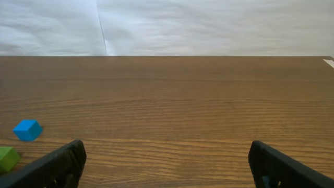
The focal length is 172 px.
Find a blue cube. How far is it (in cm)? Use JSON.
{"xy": [27, 129], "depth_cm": 29.5}
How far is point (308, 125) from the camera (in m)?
0.331
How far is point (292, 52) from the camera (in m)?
0.588
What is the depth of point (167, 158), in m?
0.274
